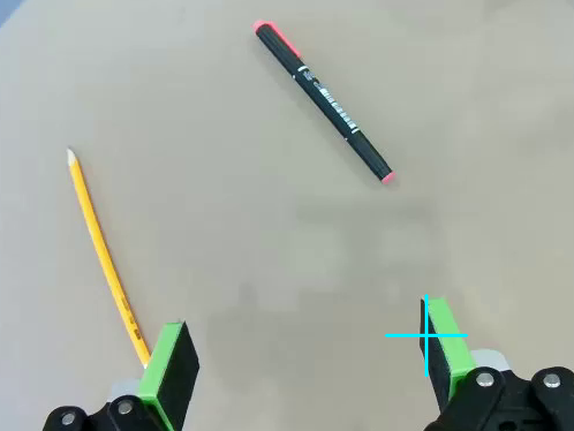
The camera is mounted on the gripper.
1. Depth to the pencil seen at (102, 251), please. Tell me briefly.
About 10.8 inches.
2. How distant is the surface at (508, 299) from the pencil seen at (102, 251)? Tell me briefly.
Around 10.6 inches, point to point.
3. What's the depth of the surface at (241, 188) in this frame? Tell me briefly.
Roughly 10.4 inches from the viewpoint.
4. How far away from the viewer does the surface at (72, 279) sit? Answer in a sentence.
I'd say 11.2 inches.
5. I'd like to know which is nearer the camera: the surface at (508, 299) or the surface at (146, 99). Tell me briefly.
Going with the surface at (508, 299).
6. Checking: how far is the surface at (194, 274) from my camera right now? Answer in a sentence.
The camera is 10.5 inches from the surface at (194, 274).
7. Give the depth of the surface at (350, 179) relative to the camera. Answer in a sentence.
It's 9.9 inches away.
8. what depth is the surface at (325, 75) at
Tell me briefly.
Somewhere near 10.2 inches.
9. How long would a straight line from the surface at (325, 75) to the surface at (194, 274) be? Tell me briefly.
About 6.1 inches, straight-line.
